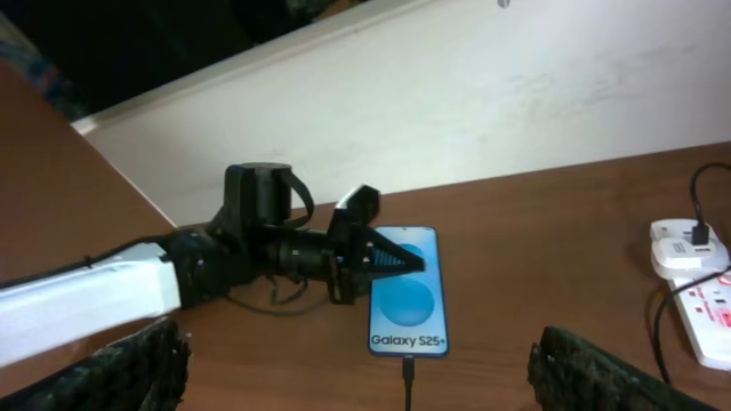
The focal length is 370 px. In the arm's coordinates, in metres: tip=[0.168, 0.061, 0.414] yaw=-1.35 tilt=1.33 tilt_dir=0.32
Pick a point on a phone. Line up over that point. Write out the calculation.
Phone: at (407, 327)
Spot straight below the gripper: below the image
Error right in the image ≈ -0.050 m
Error up in the image ≈ 0.152 m
Image right, in the arm's axes = (cos(yaw), sin(yaw)) = (cos(-1.35), sin(-1.35)) = (0.219, -0.976)
Image up, in the arm's axes = (-sin(yaw), cos(yaw)) = (0.976, 0.219)
Move = error right · image right + error up · image up = -0.050 · (0.219, -0.976) + 0.152 · (0.976, 0.219) = (0.137, 0.082) m
New position = tip + move = (0.168, 0.061) + (0.137, 0.082) = (0.305, 0.143) m
Distance to move = √(0.137² + 0.082²) = 0.160 m
Lined up to begin with (within 0.02 m)? 0.160 ≥ 0.02, so no
